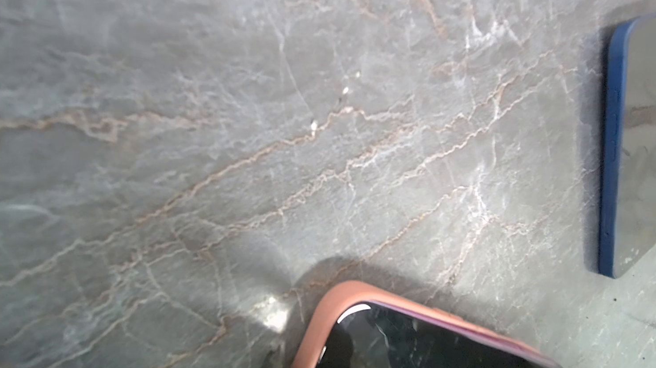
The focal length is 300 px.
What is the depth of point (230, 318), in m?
0.089
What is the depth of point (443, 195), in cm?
12.1
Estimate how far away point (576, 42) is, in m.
0.148
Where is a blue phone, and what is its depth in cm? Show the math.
Location: (646, 45)
Endpoints: (622, 275), (649, 14)
Apparent size = sqrt((649 - 622)**2 + (275 - 14)**2) = 262 px
Real size ~ 14.7 cm
Depth = focal length * real size / apparent size = 300 * 14.7 / 262 = 16.8 cm
